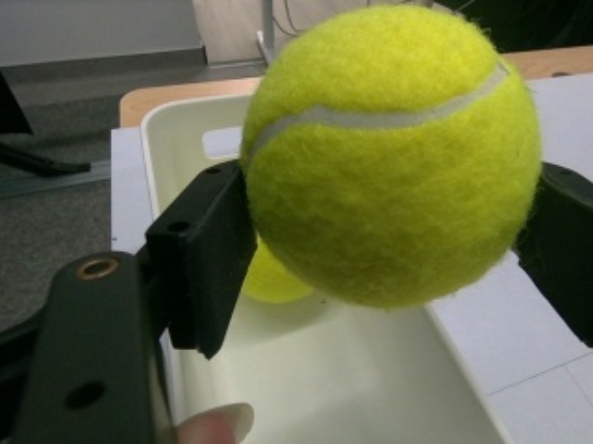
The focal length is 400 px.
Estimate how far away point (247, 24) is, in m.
1.993
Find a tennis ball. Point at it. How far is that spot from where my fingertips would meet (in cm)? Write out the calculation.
Where the fingertips would meet: at (375, 204), depth ≈ 10.8 cm
Tennis ball: at (391, 158), depth ≈ 5.9 cm
Forward = object depth − fingertip depth = 5.9 − 10.8 = -4.9 cm
Right of the fingertips ≈ 0.0 cm
Down from the fingertips ≈ -0.5 cm
Straight-line distance = √(forward² + right² + down²) = √((-4.9)² + 0.0² + (-0.5)²) = 4.9 cm
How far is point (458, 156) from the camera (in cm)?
6.0
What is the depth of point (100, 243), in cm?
107.6
